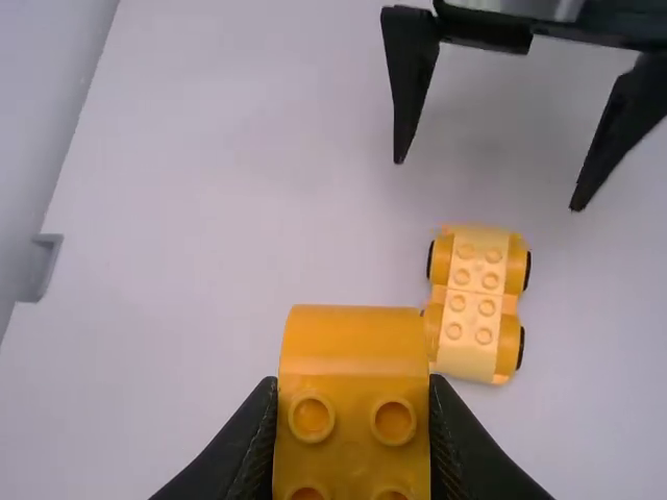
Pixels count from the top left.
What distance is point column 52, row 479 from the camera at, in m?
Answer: 0.303 metres
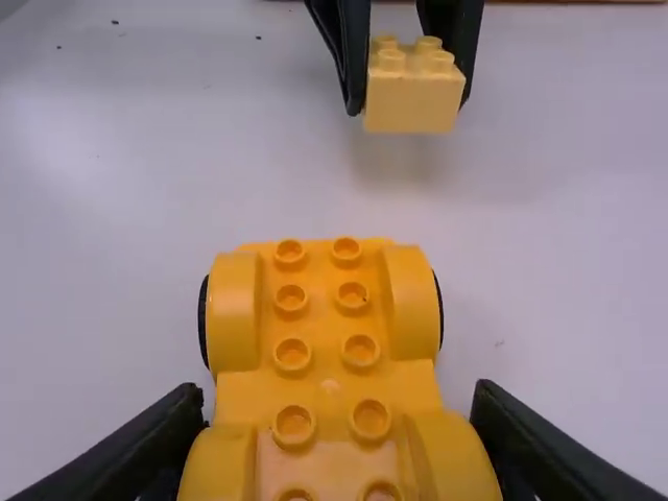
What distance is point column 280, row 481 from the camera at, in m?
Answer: 0.079 metres
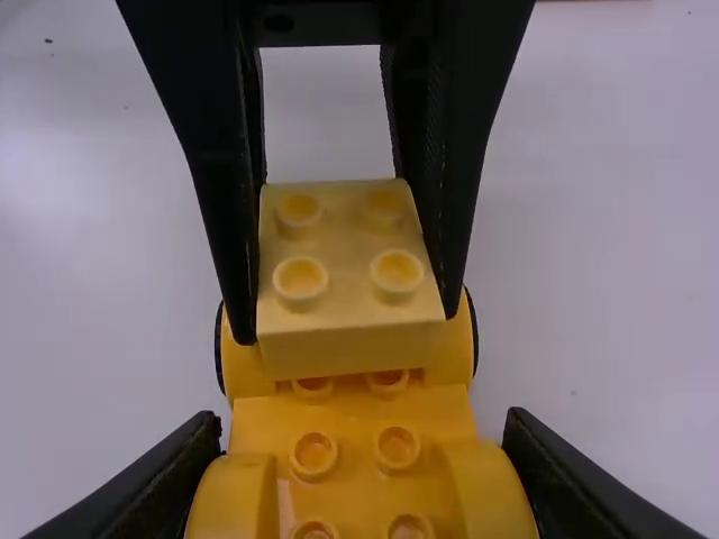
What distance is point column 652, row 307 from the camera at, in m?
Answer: 0.134 metres
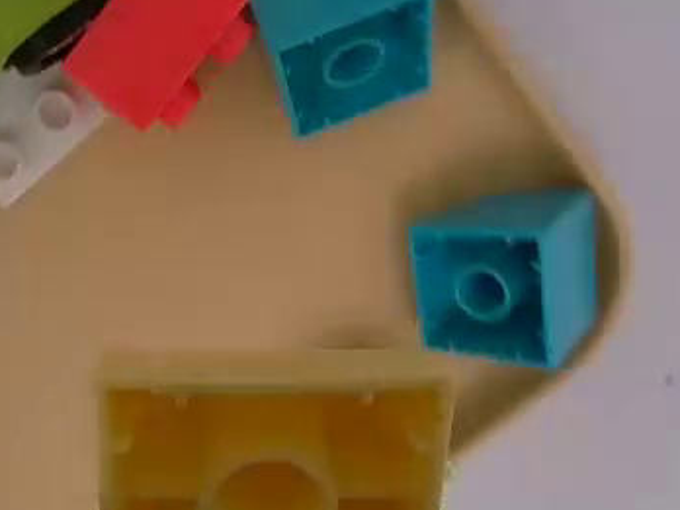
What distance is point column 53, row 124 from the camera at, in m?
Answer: 0.156 metres
